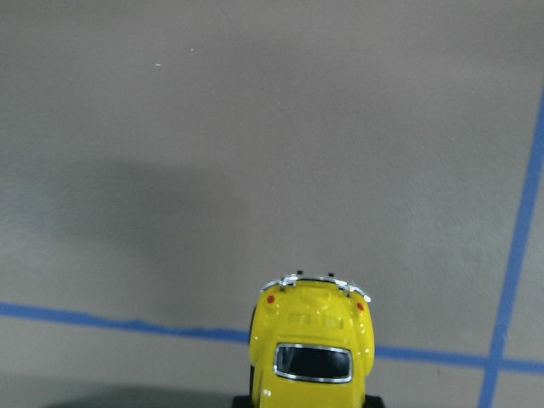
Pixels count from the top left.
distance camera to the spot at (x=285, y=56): 25.6 cm
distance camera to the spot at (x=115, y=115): 26.3 cm
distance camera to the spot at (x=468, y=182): 26.6 cm
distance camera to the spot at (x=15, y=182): 26.9 cm
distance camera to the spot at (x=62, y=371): 28.8 cm
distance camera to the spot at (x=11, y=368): 28.8 cm
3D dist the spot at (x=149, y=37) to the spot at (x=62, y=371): 24.5 cm
